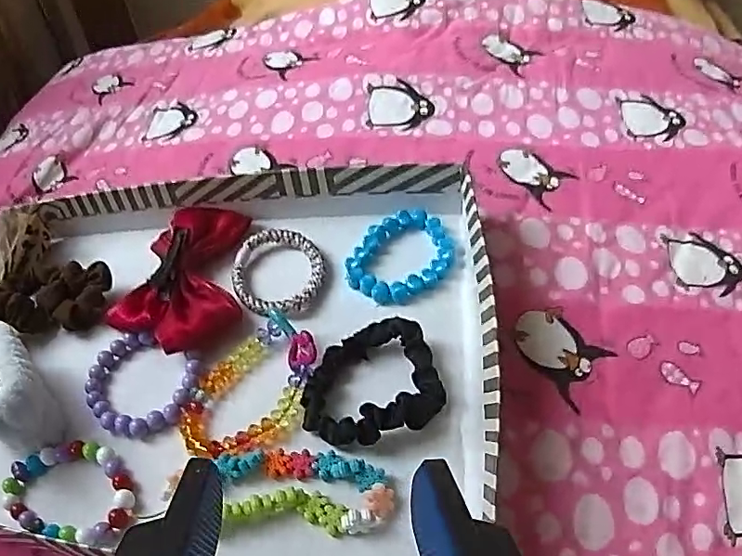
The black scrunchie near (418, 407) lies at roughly 24.1 centimeters from the camera.
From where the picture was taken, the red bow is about 30.2 centimeters away.
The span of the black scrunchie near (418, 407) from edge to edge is 6.3 centimeters.
